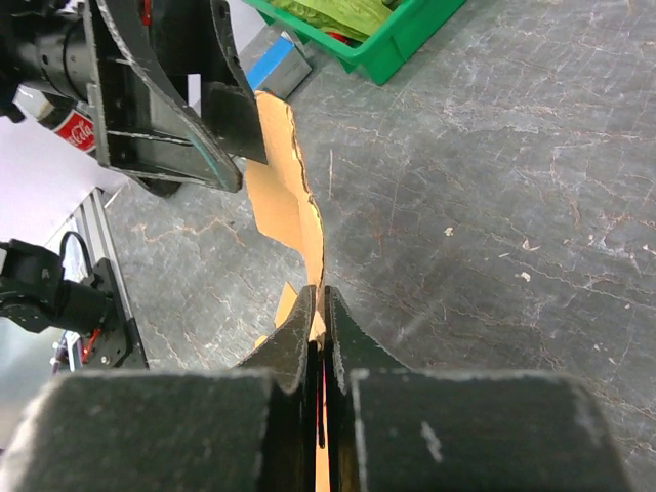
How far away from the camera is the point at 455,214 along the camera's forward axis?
34.5 cm

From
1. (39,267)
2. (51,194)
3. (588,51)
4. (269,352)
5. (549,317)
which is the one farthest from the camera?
(51,194)

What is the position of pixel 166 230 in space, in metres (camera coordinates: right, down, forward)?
(-0.228, -0.024, 0.571)

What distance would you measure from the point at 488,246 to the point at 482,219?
0.082 feet

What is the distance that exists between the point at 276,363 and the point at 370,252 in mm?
298

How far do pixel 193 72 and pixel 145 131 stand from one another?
69mm

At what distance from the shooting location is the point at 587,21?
0.35 meters

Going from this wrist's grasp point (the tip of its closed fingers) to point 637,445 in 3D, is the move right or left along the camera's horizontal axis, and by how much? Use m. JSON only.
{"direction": "right", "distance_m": 0.026}

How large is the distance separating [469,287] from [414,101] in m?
0.22

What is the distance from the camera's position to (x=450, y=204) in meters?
0.35

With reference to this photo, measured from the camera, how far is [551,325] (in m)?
0.27

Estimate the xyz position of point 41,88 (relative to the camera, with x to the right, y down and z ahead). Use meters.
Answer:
(-0.198, -0.110, 0.276)

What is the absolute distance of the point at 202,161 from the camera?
225mm

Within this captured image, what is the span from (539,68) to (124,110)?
1.140 feet

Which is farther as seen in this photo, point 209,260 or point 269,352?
point 209,260

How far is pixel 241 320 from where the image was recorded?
425mm

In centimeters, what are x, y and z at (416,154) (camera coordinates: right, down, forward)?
(8.9, -9.1, 39.3)

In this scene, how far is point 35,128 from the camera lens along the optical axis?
65.6 centimetres

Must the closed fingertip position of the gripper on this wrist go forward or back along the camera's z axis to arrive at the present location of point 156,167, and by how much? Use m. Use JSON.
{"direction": "forward", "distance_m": 0.089}

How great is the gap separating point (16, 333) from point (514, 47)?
84.7cm

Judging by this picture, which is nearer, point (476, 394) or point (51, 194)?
point (476, 394)

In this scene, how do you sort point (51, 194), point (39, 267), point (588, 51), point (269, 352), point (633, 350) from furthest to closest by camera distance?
1. point (51, 194)
2. point (39, 267)
3. point (588, 51)
4. point (633, 350)
5. point (269, 352)

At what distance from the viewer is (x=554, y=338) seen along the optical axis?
10.58 inches

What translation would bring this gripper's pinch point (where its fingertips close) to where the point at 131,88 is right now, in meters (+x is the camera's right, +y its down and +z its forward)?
(-0.106, -0.106, 0.072)

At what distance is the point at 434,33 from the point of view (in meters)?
0.45

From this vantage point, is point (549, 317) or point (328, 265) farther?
point (328, 265)

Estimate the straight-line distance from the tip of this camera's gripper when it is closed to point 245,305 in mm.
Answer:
297
